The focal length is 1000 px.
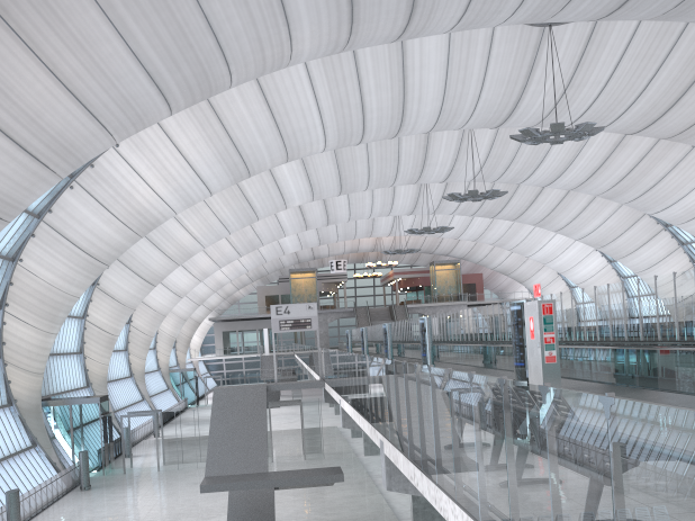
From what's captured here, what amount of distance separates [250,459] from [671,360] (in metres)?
14.7

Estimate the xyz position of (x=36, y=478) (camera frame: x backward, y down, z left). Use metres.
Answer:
(-44.99, 9.82, 13.97)

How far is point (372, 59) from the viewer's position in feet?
144

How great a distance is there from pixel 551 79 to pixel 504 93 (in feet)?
7.67

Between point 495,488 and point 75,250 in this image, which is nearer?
point 495,488

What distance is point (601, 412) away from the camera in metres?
4.04

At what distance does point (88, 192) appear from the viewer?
4446 cm

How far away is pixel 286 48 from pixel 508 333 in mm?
11644

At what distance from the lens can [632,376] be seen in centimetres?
1701

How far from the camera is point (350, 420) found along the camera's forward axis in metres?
23.5

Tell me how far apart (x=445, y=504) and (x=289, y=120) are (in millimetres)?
39048

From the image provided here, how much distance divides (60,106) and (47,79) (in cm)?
115

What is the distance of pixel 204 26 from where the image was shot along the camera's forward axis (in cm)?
2844

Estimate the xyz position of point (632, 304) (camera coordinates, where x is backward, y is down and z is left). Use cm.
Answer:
(-2114, 94, -612)

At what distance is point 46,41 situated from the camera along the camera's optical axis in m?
26.5

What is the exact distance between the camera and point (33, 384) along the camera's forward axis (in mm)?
48143

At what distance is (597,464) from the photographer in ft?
13.5

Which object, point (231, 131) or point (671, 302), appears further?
point (231, 131)

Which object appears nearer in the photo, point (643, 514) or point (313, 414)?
point (643, 514)

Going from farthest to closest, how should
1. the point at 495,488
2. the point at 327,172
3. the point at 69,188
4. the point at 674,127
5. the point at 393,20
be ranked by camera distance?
1. the point at 327,172
2. the point at 674,127
3. the point at 69,188
4. the point at 393,20
5. the point at 495,488

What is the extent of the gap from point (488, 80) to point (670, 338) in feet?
95.7

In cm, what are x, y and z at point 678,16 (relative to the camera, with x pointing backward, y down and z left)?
(-3584, -873, -1188)

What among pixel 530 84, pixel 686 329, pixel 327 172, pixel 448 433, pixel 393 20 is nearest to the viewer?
pixel 448 433
